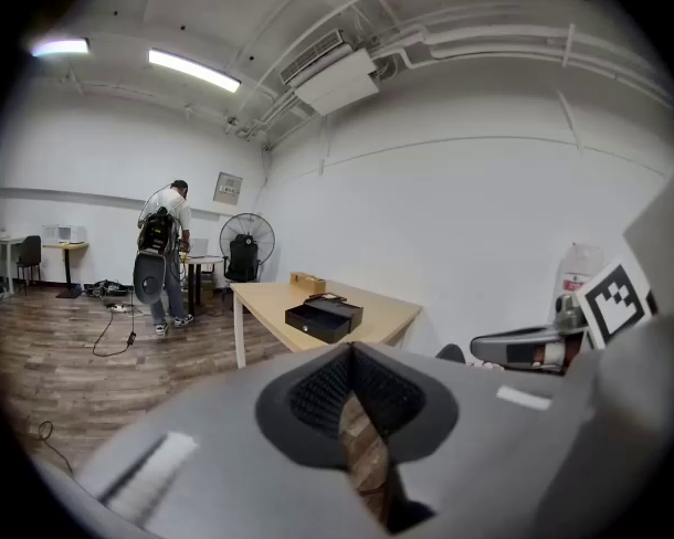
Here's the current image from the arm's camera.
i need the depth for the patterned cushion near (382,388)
This photo doesn't show any patterned cushion.
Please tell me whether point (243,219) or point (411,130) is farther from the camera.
point (243,219)
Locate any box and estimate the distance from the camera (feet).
(324,318), 2.3 ft
